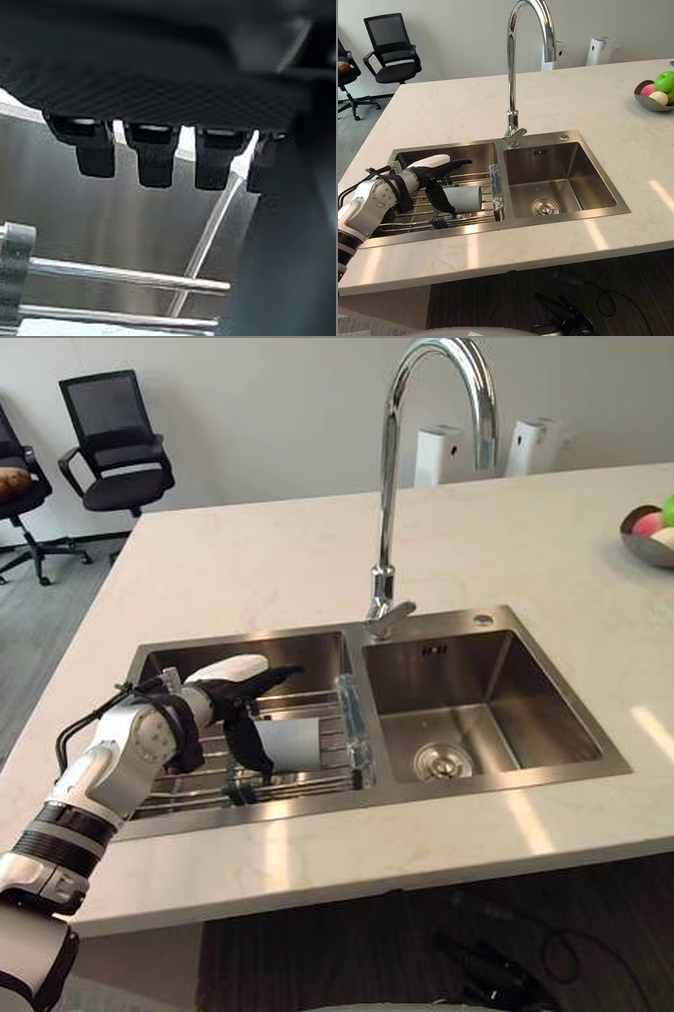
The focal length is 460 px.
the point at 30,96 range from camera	67 millimeters
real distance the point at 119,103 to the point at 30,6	18 millimeters
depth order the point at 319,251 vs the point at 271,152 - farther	The point at 271,152
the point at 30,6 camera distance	49 millimeters
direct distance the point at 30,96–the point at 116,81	16 millimeters
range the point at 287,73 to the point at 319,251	19 millimeters
